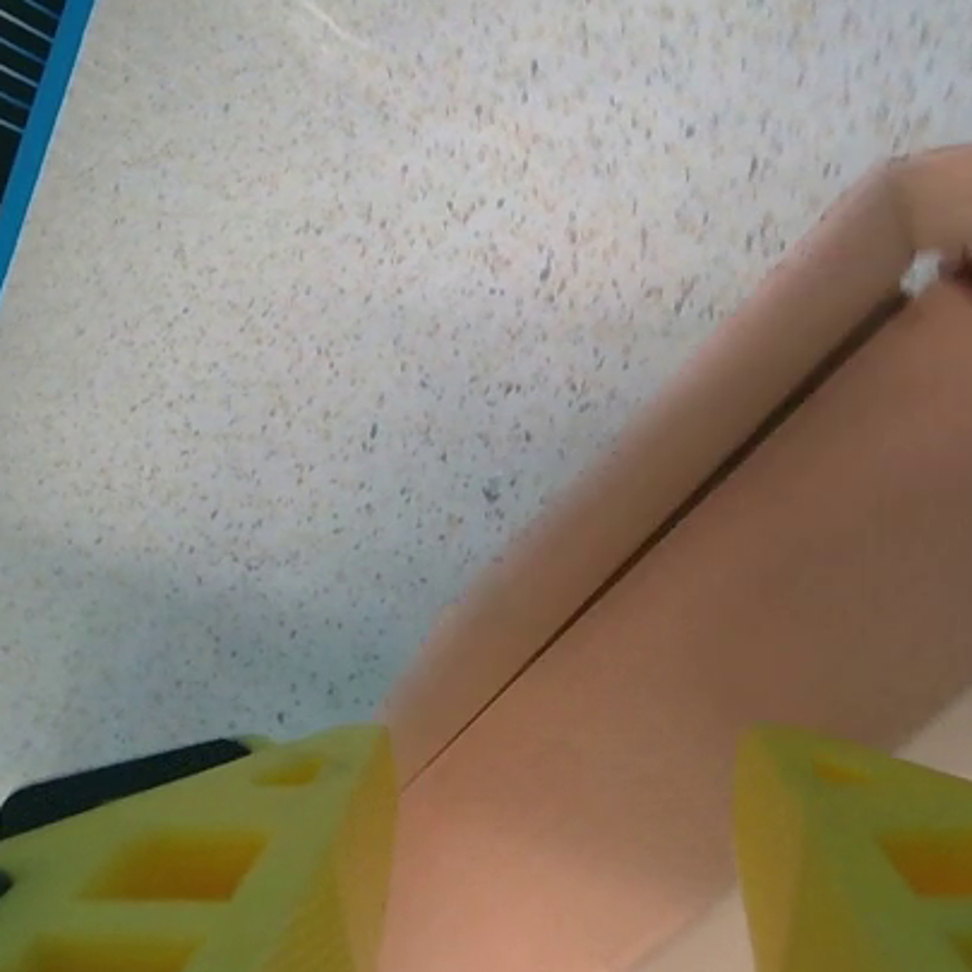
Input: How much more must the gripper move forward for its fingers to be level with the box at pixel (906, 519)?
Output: 3.5 cm
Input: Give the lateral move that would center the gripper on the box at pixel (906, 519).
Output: 4.5 cm right
